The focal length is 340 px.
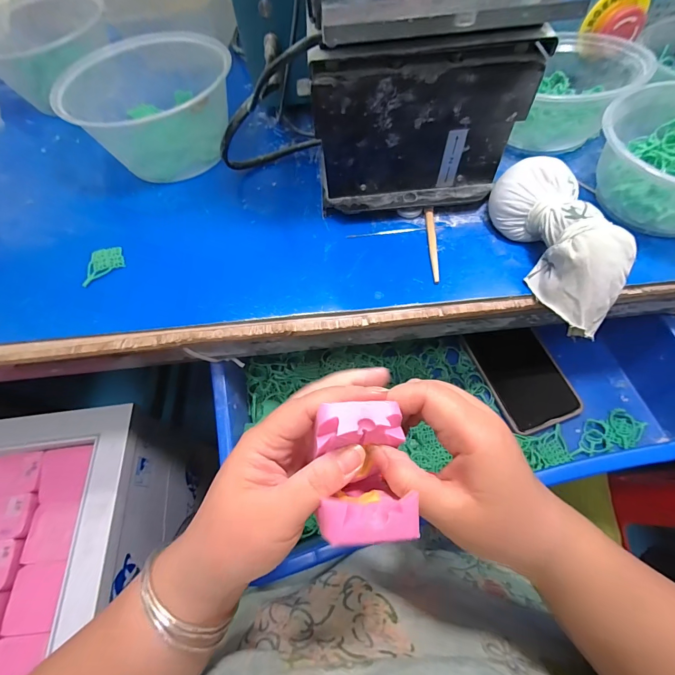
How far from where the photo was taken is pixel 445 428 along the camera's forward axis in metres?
0.177

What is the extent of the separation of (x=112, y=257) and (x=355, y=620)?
35.1 centimetres

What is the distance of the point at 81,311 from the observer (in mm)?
291

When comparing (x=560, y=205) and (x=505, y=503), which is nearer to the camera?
(x=505, y=503)

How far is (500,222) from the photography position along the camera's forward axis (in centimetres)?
28.5

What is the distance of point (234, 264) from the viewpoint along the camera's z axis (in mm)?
299

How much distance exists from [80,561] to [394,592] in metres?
0.316

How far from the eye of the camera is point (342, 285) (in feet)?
0.936

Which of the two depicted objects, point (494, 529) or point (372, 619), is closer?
point (494, 529)

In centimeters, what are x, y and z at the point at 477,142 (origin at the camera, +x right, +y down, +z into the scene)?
(11.2, -15.6, 27.3)

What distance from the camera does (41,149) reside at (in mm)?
407

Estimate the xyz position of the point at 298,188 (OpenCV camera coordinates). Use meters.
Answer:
(-0.040, -0.152, 0.349)

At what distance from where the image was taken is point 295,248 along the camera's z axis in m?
0.308

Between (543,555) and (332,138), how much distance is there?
29.6 centimetres

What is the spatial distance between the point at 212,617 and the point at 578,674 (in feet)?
0.801

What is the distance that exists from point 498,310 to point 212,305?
0.761 feet

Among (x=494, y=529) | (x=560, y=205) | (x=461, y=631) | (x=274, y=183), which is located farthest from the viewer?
(x=274, y=183)

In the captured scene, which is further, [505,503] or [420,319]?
[420,319]

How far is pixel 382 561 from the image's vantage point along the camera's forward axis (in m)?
0.262

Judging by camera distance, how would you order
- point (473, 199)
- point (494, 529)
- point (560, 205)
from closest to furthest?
point (494, 529)
point (560, 205)
point (473, 199)

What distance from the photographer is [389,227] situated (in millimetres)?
313

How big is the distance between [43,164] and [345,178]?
365mm

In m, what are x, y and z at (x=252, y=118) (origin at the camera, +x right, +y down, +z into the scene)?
(-0.102, -0.263, 0.410)
